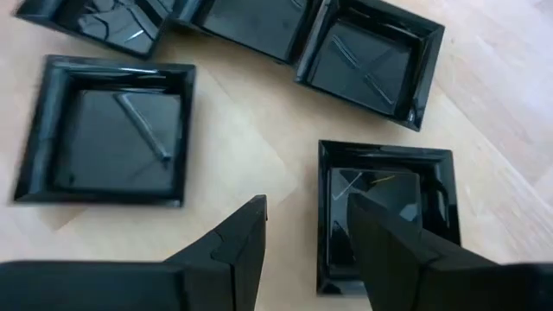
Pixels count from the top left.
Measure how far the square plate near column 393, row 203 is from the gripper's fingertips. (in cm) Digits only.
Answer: 4.3
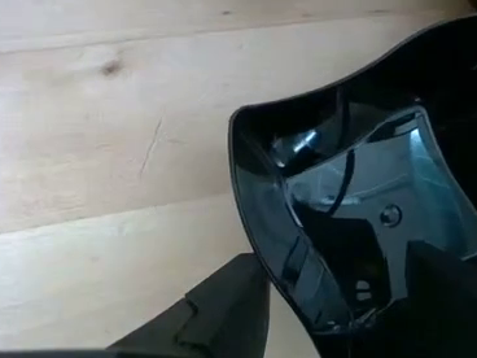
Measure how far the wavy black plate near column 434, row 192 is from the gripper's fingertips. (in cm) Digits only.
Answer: 4.2
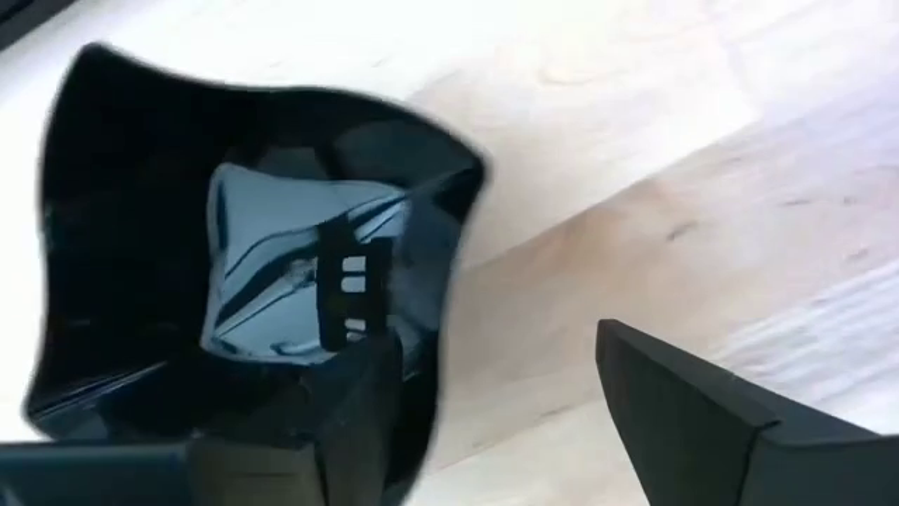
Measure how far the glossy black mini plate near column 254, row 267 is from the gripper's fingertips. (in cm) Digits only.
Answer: 6.4
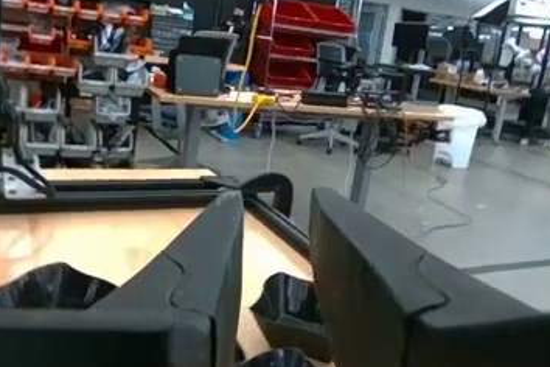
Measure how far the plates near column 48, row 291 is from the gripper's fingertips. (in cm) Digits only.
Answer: 37.8
